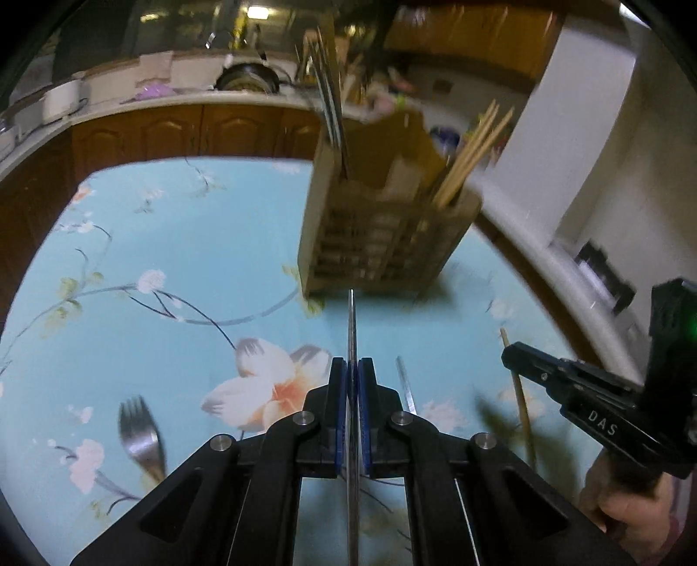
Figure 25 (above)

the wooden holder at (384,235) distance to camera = 0.216 meters.
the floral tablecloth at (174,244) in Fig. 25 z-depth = 0.244 meters.
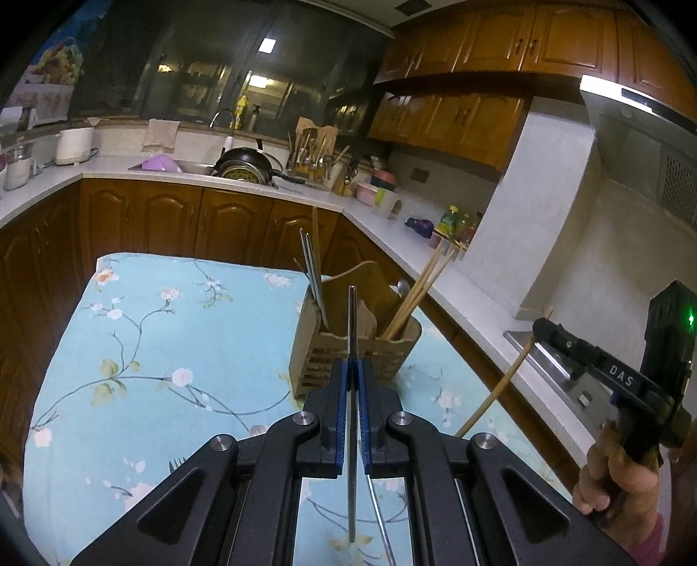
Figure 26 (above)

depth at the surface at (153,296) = 0.382 meters.
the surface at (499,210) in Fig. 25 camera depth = 0.519 meters.
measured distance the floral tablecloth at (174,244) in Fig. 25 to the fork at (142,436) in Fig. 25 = 0.202 meters.
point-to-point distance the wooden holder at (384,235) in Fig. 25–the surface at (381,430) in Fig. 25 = 0.170 meters.
